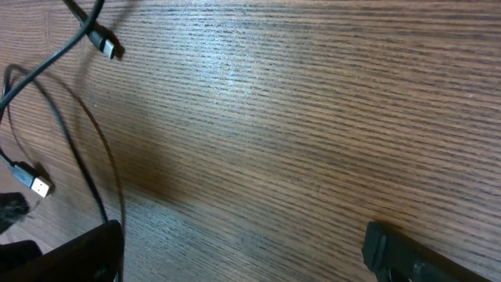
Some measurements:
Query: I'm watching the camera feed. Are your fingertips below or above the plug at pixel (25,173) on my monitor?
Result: In the picture, the fingertips are below the plug at pixel (25,173).
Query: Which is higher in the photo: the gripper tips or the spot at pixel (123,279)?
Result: The gripper tips are higher in the photo.
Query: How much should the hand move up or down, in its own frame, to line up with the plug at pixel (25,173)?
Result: Go 2.9 centimeters down.
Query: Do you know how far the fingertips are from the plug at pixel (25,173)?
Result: Around 19.0 centimeters, I'd say.
